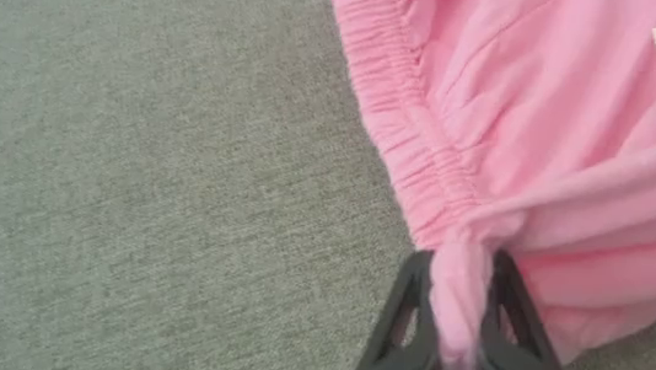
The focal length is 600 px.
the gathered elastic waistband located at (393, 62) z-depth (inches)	7.3
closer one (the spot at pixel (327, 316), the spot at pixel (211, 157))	spot at pixel (327, 316)
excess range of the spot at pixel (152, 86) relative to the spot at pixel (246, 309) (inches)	2.5
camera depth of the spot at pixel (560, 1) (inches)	7.2
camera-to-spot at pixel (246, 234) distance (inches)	7.7
